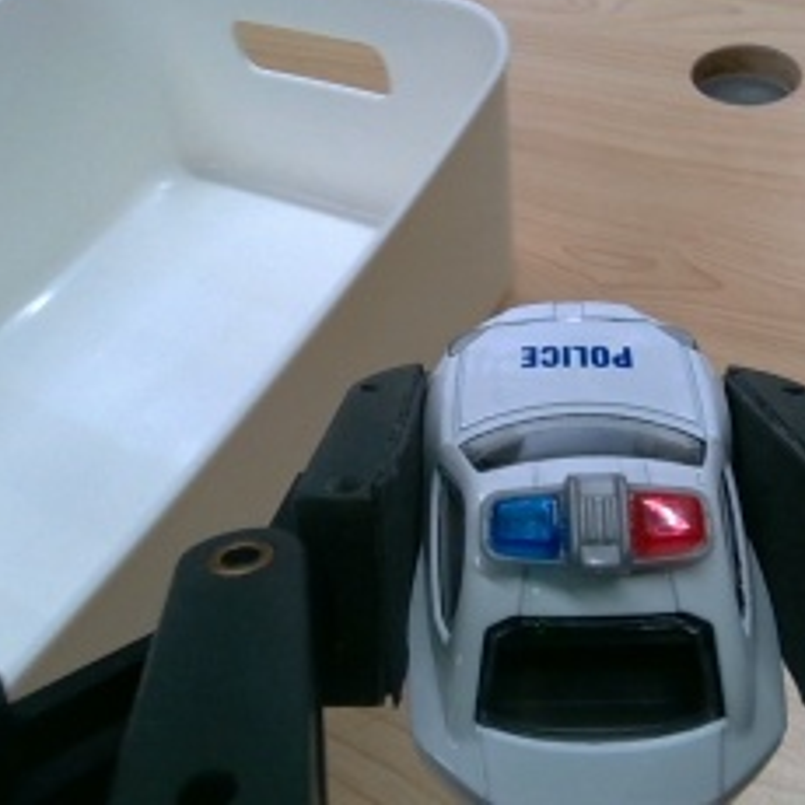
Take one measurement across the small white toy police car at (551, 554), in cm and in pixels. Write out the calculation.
Actual size ≈ 3.6 cm
Edge pixels: (425, 554), (750, 554)
Apparent size = 750 - 425 = 325 px
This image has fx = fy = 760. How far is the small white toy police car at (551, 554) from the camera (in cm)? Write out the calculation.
Distance = focal length * actual size / apparent size = 760 * 3.6 / 325 = 8.4 cm
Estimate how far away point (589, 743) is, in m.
0.074
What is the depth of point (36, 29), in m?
0.278
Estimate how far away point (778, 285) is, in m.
0.273
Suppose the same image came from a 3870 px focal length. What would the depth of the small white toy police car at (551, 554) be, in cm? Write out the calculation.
Distance = focal length * actual size / apparent size = 3870 * 3.6 / 325 = 42.9 cm
